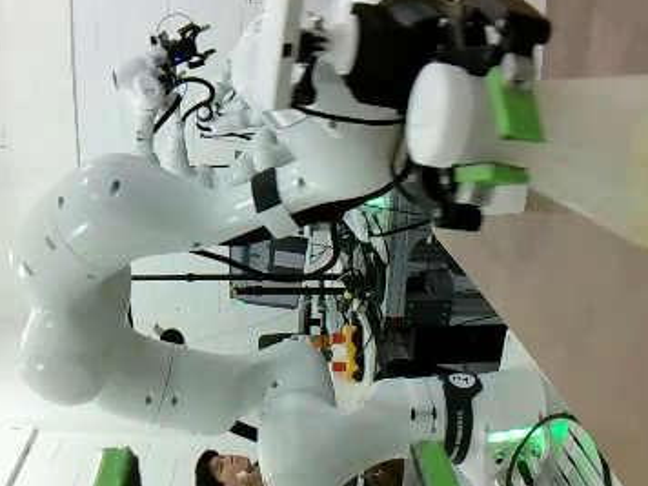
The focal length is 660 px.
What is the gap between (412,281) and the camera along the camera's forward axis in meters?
2.10

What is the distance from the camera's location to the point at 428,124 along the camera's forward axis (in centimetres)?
33.6

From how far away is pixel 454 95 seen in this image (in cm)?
31.9

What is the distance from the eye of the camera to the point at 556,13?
56.1 cm

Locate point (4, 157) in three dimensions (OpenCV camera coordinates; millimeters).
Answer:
(-2194, -627, 4164)

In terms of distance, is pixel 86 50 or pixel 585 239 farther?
pixel 86 50

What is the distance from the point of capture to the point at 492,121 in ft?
1.05

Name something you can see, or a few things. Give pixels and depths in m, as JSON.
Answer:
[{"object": "flask", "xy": [583, 148], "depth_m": 0.329}]

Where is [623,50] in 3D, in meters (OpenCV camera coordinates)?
(0.231, -0.149, 0.456)

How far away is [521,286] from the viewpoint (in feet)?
2.16

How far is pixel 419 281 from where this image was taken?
2.12m

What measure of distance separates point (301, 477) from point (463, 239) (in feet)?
1.19

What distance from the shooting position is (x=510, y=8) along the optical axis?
304mm

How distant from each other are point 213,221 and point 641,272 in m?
0.39

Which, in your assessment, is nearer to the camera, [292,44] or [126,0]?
[292,44]

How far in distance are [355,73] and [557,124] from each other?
0.430 ft

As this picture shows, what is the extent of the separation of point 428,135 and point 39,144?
438.9cm

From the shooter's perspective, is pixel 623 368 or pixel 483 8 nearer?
pixel 483 8
